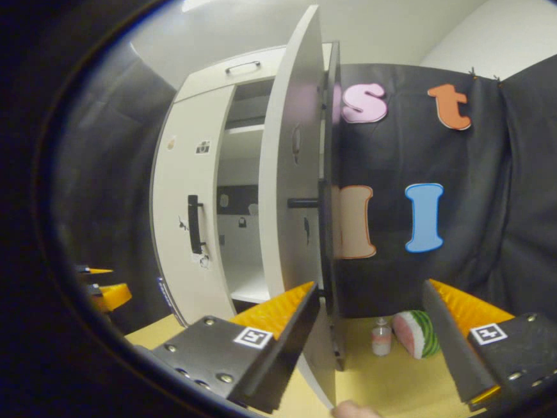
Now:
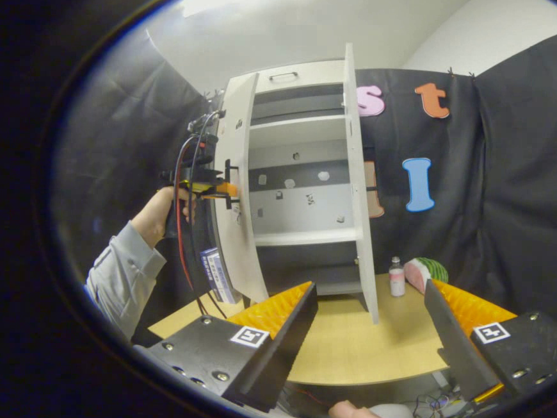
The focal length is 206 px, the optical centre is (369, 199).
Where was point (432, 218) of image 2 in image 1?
[438, 261]
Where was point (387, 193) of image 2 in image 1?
[383, 227]
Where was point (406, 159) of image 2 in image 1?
[411, 185]
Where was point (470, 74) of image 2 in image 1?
[495, 77]
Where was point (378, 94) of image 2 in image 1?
[380, 95]
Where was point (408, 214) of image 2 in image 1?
[407, 256]
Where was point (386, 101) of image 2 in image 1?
[389, 104]
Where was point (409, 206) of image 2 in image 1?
[410, 245]
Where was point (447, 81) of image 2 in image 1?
[468, 83]
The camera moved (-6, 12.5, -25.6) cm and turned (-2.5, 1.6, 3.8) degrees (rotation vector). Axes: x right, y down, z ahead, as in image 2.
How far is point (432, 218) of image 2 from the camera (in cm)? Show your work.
In image 1: (438, 261)
Lens distortion: too large to triangulate
Depth ≈ 109.5 cm
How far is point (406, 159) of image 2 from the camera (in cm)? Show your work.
In image 1: (411, 185)
Lens distortion: too large to triangulate
Depth ≈ 106.3 cm
